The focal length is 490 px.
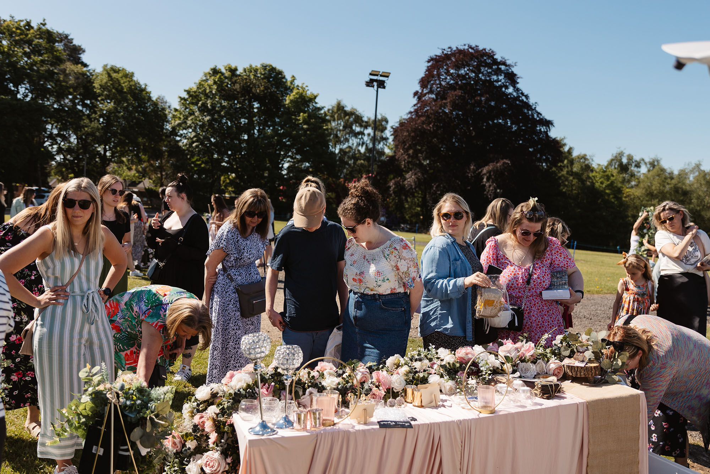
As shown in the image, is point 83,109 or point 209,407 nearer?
point 209,407

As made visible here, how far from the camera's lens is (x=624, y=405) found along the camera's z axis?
2654mm

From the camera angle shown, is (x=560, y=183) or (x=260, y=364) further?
(x=560, y=183)

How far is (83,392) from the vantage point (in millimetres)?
2689

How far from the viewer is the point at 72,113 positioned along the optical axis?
33.1 m

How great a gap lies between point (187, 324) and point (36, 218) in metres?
1.42

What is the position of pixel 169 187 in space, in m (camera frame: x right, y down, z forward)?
(-1.75, -0.46, 4.65)

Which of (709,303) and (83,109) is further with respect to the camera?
(83,109)

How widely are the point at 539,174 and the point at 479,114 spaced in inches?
204

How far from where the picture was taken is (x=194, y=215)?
4.70 m

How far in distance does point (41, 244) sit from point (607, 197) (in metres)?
43.1

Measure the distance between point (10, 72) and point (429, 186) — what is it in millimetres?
26535

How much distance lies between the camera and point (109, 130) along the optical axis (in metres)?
35.1

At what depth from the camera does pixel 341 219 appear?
307cm

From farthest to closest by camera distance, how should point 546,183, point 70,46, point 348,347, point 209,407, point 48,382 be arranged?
1. point 70,46
2. point 546,183
3. point 348,347
4. point 48,382
5. point 209,407

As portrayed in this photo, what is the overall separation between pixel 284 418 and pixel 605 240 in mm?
39835

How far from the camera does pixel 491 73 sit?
30.9 m

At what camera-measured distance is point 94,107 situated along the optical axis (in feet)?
119

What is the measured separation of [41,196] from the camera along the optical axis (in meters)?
28.1

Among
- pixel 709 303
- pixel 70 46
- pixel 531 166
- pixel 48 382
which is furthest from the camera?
pixel 70 46

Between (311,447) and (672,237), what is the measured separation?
17.1 ft

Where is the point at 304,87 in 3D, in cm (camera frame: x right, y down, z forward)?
(-374, -1107, 3662)

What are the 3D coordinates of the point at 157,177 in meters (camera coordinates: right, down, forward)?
(-18.88, -5.73, 47.16)
